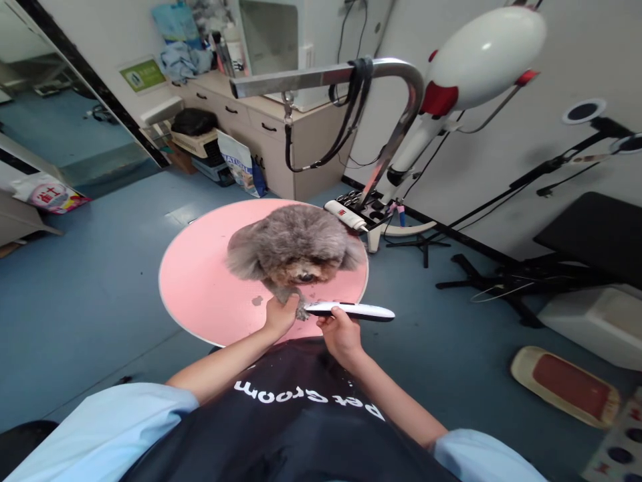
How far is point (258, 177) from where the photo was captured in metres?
1.696

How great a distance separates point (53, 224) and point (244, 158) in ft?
7.310

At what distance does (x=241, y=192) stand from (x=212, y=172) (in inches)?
14.74

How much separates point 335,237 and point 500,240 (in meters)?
1.821

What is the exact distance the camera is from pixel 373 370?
367mm

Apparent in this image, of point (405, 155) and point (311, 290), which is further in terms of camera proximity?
point (405, 155)

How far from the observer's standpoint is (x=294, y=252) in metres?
0.317

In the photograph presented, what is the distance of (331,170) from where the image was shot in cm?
182.0

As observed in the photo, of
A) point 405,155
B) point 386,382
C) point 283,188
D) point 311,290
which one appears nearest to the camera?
point 386,382

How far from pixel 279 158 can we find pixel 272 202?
664 mm

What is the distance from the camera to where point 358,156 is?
70.64 inches

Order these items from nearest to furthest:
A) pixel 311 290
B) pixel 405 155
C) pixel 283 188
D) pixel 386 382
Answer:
1. pixel 386 382
2. pixel 311 290
3. pixel 405 155
4. pixel 283 188

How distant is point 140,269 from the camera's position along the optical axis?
147.3cm

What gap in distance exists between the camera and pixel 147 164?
2.031 m

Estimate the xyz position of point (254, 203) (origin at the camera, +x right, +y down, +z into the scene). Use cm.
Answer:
(-30.6, -22.5, 91.7)

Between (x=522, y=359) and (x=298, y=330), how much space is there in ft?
5.109

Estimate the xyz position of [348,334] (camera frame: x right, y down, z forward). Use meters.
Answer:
(0.046, 0.220, 0.384)

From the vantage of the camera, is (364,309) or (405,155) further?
(405,155)

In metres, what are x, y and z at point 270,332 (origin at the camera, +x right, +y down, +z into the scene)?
(-0.100, 0.239, 0.394)

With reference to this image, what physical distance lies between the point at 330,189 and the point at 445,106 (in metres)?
1.327

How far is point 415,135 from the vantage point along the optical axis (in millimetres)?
891

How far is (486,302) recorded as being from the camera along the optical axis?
1.625 m
